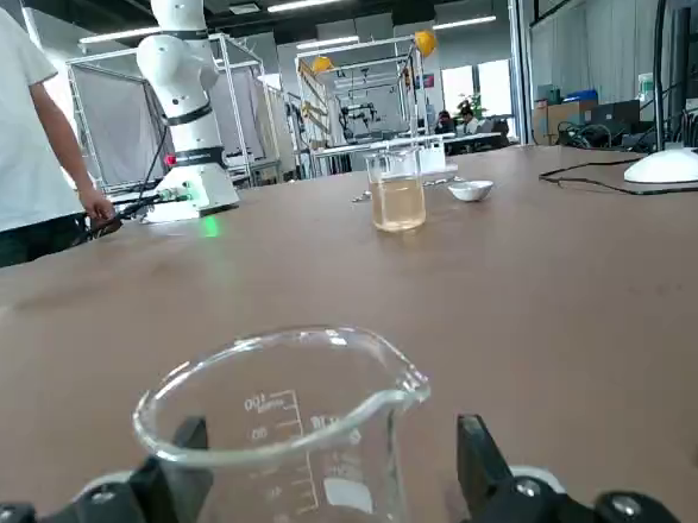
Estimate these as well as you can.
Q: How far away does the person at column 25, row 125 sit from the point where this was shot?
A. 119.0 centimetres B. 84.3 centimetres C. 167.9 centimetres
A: A.
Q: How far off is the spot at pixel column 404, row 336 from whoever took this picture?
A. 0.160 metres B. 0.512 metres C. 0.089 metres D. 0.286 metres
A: D.
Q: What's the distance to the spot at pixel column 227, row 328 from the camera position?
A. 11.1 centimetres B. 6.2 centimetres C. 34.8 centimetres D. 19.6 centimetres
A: C.
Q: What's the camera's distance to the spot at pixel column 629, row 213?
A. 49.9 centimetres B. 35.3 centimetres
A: A.
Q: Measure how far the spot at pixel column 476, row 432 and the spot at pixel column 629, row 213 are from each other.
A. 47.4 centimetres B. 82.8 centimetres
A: A.
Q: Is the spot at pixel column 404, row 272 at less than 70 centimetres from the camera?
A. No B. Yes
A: B.
